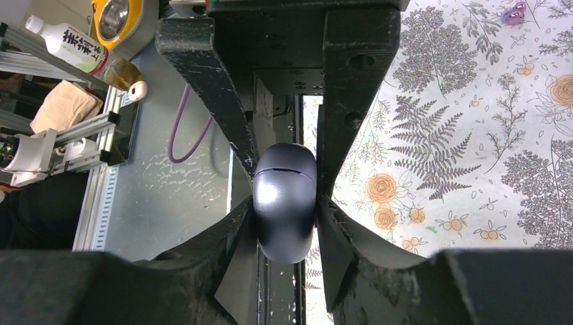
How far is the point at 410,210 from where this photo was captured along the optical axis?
371mm

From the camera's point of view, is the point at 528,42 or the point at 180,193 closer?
the point at 528,42

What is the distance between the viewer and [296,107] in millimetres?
499

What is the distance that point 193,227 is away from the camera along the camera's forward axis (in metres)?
0.53

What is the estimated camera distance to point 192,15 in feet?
0.35

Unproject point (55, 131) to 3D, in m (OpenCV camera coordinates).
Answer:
(-0.688, -0.102, 0.848)

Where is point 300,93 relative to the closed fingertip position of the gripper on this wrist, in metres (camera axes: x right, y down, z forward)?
(0.007, -0.062, 0.027)

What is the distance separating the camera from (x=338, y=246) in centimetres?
8.9

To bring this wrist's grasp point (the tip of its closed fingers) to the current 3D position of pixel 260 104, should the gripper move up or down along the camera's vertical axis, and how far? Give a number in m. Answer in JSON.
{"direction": "up", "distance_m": 0.050}

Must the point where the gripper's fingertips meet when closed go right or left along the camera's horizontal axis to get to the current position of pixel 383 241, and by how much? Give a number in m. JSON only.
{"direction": "right", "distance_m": 0.029}

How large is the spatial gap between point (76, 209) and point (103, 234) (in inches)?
6.03

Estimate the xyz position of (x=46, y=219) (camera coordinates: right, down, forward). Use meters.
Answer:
(-0.627, 0.137, 0.747)

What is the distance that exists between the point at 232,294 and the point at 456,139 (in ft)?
1.22

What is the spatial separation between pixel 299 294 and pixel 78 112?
1.23m

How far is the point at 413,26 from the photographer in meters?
0.44

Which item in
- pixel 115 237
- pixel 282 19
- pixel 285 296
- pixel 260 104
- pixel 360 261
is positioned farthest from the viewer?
pixel 115 237

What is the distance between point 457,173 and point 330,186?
278 mm

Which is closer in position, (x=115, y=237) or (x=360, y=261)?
(x=360, y=261)

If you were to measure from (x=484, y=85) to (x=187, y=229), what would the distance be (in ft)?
1.68

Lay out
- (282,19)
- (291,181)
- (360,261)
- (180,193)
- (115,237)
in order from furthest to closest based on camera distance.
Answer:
(115,237) → (180,193) → (291,181) → (282,19) → (360,261)

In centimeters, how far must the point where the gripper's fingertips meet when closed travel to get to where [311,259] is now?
28.7

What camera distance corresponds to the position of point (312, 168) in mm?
128

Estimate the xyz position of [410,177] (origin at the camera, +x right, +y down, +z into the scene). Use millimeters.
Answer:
(159, 16, 382)

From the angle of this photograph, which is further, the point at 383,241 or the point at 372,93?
the point at 372,93

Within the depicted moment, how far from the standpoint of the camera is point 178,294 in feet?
0.16

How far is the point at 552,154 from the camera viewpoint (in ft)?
1.05
